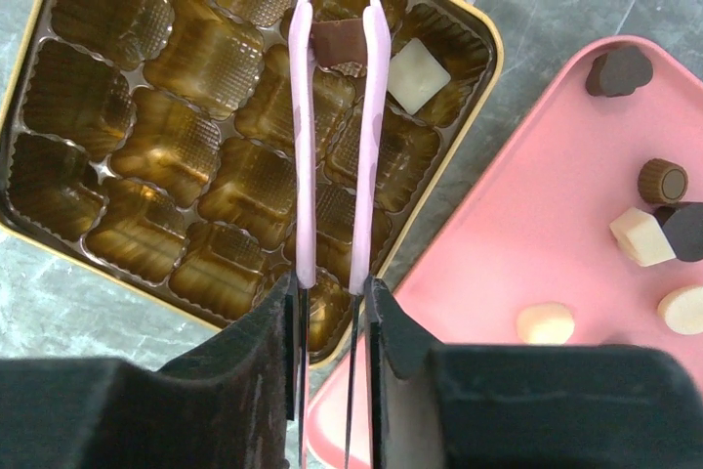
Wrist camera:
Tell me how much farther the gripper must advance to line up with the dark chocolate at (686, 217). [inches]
approximately 2.8 in
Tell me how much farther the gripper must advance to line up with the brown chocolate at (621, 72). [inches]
approximately 4.5 in
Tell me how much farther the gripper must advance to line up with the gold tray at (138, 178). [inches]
approximately 2.5 in
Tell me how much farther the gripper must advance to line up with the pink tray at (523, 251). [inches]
approximately 2.8 in
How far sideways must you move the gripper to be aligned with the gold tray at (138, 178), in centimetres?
left 9.6 cm
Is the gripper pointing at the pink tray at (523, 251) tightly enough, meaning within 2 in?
no
